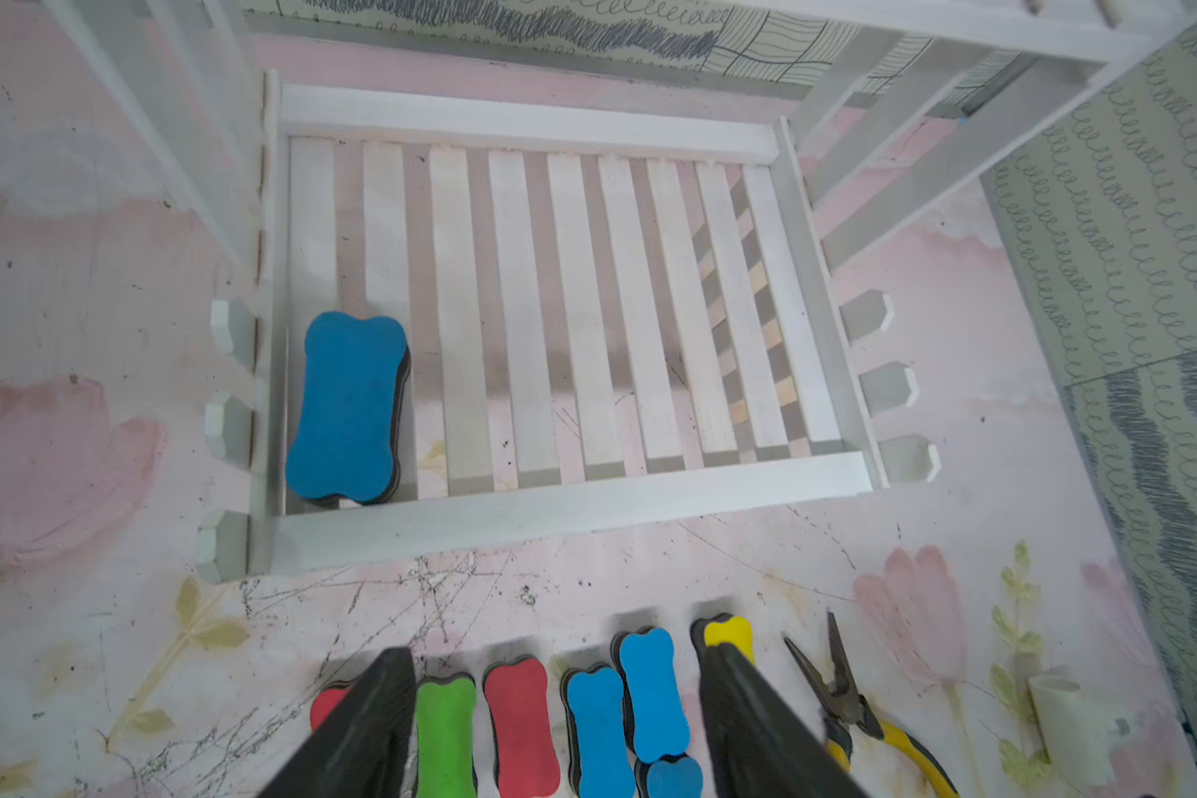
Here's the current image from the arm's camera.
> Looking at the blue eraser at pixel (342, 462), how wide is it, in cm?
About 3.6 centimeters.
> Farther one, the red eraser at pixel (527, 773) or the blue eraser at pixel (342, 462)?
The red eraser.
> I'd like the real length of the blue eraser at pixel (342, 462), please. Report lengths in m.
About 0.068 meters.
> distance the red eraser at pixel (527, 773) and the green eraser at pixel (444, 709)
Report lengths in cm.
About 6.2 centimeters.
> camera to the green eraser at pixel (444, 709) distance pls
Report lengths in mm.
About 278 millimeters.
